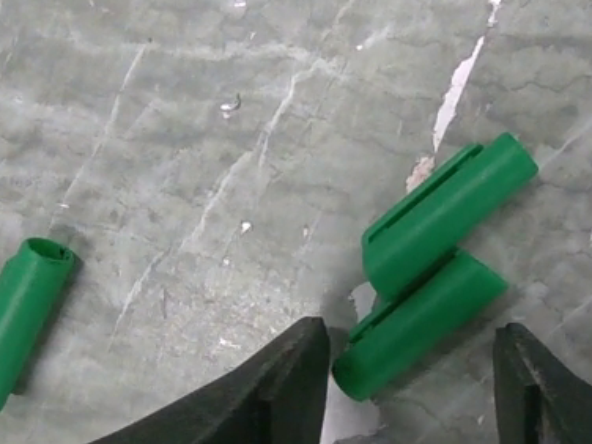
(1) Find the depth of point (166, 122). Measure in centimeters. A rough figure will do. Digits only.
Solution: 16
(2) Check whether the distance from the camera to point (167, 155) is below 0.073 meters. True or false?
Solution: false
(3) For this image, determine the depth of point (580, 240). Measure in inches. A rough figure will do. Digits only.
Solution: 5
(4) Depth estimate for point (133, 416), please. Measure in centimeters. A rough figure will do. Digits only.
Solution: 17
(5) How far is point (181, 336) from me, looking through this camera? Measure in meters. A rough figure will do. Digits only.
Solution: 0.17
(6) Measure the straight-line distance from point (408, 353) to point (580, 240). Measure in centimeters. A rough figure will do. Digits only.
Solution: 4
